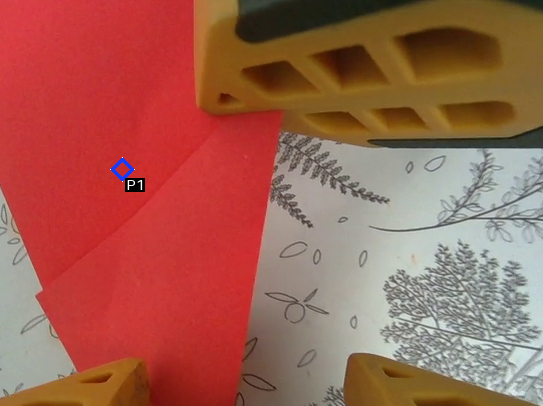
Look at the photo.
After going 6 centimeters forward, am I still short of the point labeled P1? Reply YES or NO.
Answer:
NO
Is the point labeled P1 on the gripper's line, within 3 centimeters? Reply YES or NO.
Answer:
NO
